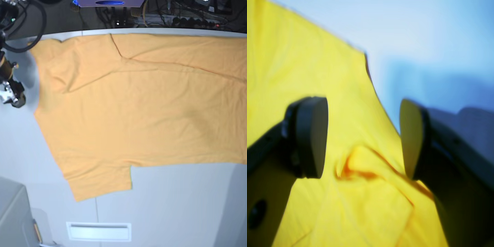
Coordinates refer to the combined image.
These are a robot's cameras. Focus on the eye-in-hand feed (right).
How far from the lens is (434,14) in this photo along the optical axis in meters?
0.167

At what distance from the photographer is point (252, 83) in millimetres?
355

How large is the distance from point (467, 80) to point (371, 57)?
3.95 inches

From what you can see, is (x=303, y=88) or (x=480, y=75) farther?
(x=303, y=88)

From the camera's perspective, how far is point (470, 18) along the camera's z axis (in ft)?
0.498

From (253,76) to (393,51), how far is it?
0.292 m

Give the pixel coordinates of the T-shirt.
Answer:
(360, 168)

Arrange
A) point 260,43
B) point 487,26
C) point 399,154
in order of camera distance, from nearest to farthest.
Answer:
point 487,26 < point 399,154 < point 260,43

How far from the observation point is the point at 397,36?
0.189 metres

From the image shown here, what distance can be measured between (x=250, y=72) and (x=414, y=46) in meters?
0.325

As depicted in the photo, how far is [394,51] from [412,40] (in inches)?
0.79

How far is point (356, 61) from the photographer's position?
21.7 centimetres

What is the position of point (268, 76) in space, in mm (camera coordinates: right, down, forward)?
(-177, -82, 319)

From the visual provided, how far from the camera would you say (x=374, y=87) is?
0.209 m

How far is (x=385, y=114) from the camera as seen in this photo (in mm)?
205

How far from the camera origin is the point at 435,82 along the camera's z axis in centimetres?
17.4

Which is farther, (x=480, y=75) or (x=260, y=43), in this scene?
(x=260, y=43)

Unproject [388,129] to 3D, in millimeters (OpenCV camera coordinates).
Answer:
(19, 7, 205)
